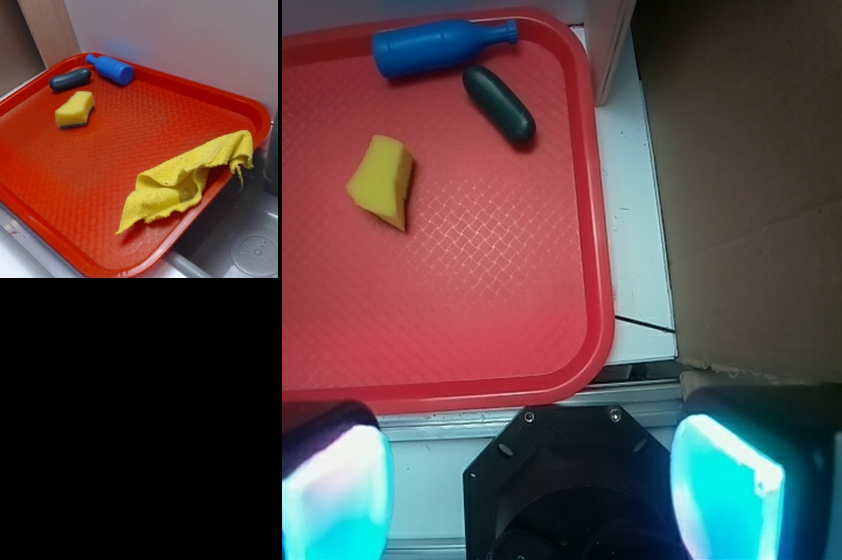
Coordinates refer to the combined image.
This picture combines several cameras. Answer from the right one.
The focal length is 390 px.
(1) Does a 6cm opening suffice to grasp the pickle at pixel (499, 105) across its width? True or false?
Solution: true
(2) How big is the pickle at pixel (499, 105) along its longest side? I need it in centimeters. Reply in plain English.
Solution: around 7.6cm
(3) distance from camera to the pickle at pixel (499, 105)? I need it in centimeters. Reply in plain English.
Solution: Close to 29.9cm.
